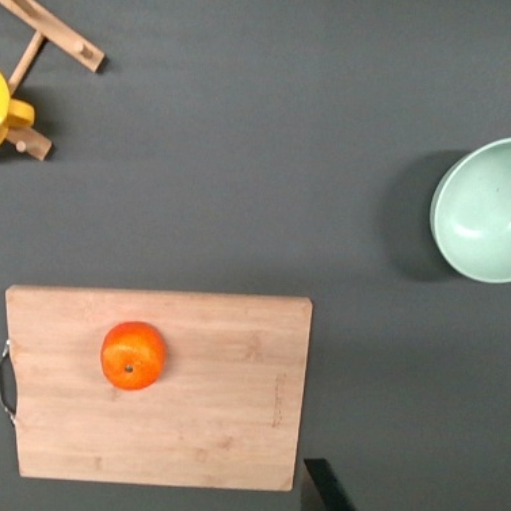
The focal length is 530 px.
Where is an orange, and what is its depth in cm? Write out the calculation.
Pixel: (132, 354)
Endpoints: (134, 321), (134, 391)
Apparent size = 391 - 321 = 70 px
Real size: about 7.1 cm
Distance from the camera = focal length * real size / apparent size = 530 * 7.1 / 70 = 53.8 cm
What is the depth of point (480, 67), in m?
0.498
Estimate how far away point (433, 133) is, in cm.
51.7
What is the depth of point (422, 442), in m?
0.614
